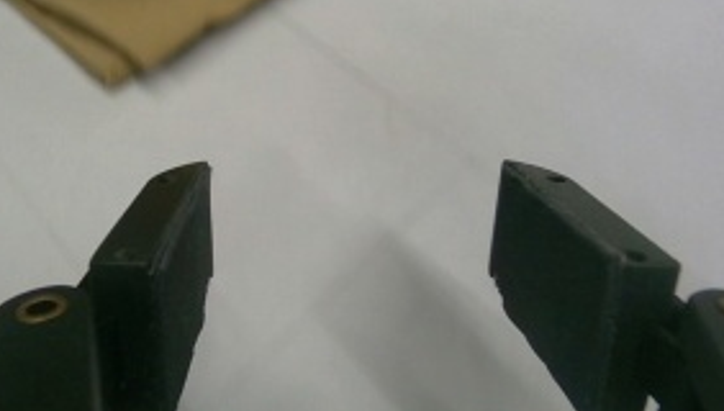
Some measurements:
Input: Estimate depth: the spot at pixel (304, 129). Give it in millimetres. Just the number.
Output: 151
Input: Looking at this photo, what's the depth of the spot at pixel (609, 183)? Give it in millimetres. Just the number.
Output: 147
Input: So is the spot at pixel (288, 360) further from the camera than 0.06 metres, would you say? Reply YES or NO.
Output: YES.
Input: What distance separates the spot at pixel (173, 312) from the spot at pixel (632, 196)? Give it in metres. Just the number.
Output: 0.118
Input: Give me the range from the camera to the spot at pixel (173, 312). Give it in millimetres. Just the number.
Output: 73
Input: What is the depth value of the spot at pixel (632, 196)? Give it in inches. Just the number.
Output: 5.7
